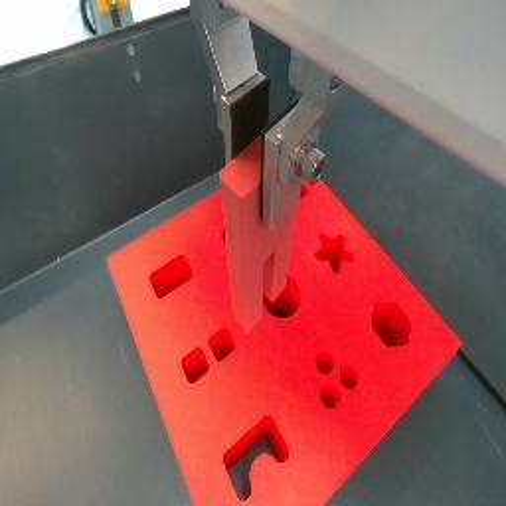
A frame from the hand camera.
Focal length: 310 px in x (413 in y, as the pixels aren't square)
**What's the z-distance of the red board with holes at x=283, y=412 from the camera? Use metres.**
0.228 m

